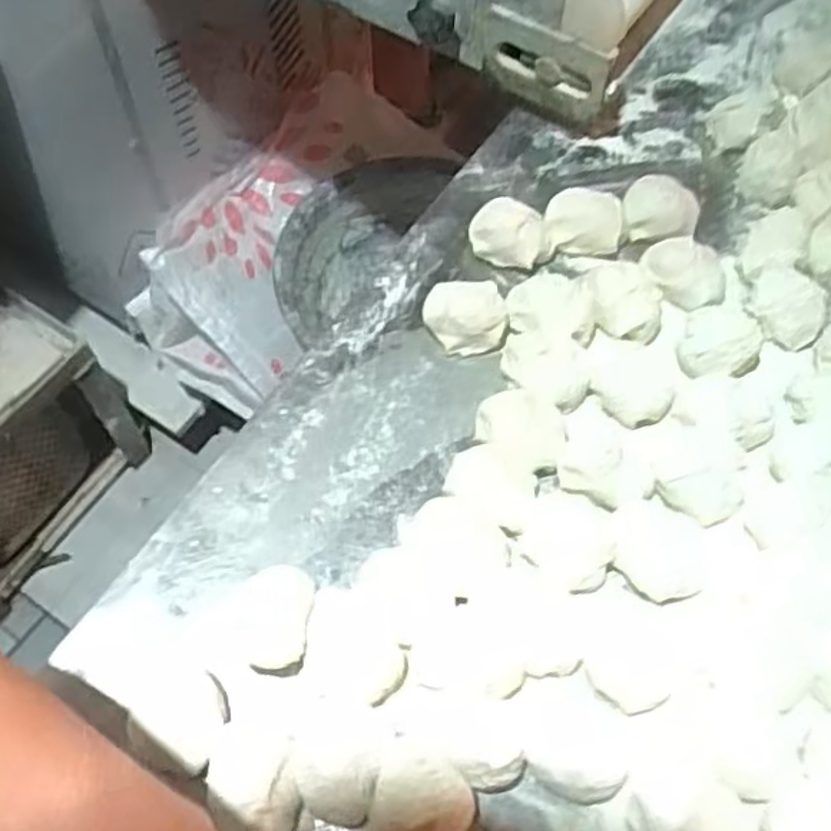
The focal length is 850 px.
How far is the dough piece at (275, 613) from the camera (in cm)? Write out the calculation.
Edges: (275, 566), (275, 672)
True size: about 5.8 cm
Apparent size = 672 - 566 = 106 px
Distance from the camera = focal length * true size / apparent size = 850 * 5.8 / 106 = 46.5 cm
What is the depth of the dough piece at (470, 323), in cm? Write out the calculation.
Edges: (422, 318), (508, 318)
True size: about 5.6 cm
Apparent size = 508 - 422 = 86 px
Distance from the camera = focal length * true size / apparent size = 850 * 5.6 / 86 = 55.3 cm
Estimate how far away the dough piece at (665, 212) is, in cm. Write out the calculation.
Edges: (622, 208), (700, 208)
True size: about 5.5 cm
Apparent size = 700 - 622 = 78 px
Distance from the camera = focal length * true size / apparent size = 850 * 5.5 / 78 = 59.9 cm
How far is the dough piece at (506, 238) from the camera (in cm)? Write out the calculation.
Edges: (467, 233), (544, 233)
True size: about 5.4 cm
Apparent size = 544 - 467 = 77 px
Distance from the camera = focal length * true size / apparent size = 850 * 5.4 / 77 = 59.6 cm
